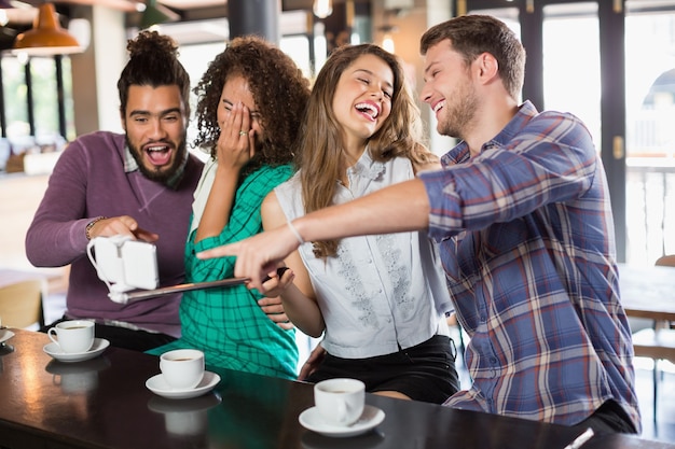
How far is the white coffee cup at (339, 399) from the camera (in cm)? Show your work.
Edges: (314, 402), (365, 402)
Physical span ~ 8.9 cm
Apparent span = 365 - 314 = 51 px
Focal length ~ 790 px
Depth = focal length * physical span / apparent span = 790 * 8.9 / 51 = 137.9 cm
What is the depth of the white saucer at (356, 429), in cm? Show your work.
Edges: (298, 421), (384, 419)
Physical span ~ 15.4 cm
Apparent span = sqrt((384 - 298)**2 + (421 - 419)**2) = 86 px
Depth = focal length * physical span / apparent span = 790 * 15.4 / 86 = 141.5 cm
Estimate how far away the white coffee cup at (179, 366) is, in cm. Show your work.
Edges: (159, 368), (204, 368)
Physical span ~ 9.5 cm
Apparent span = 204 - 159 = 45 px
Depth = focal length * physical span / apparent span = 790 * 9.5 / 45 = 166.8 cm
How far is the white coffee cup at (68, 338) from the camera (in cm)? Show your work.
Edges: (48, 336), (94, 336)
Physical span ~ 11.5 cm
Apparent span = 94 - 48 = 46 px
Depth = focal length * physical span / apparent span = 790 * 11.5 / 46 = 197.5 cm
